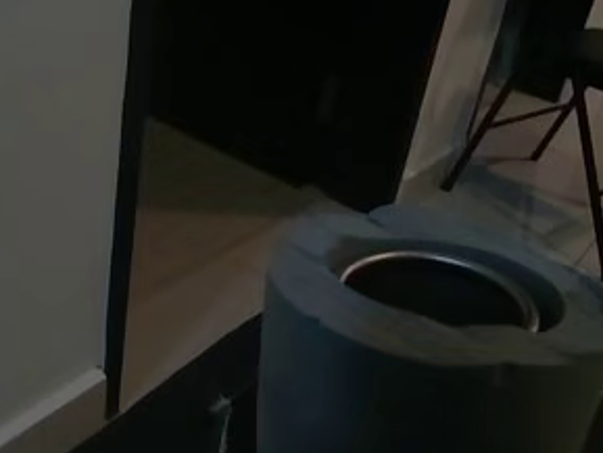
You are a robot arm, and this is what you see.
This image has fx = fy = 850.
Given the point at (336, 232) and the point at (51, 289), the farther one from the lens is the point at (51, 289).
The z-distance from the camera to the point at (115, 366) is 38.6 inches.
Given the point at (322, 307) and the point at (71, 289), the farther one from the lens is the point at (71, 289).
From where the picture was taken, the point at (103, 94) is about 30.1 inches away.
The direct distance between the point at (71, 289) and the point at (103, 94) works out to 8.3 inches.
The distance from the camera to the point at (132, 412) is 40.5 inches.
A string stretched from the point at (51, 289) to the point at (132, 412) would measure 10.5 inches.
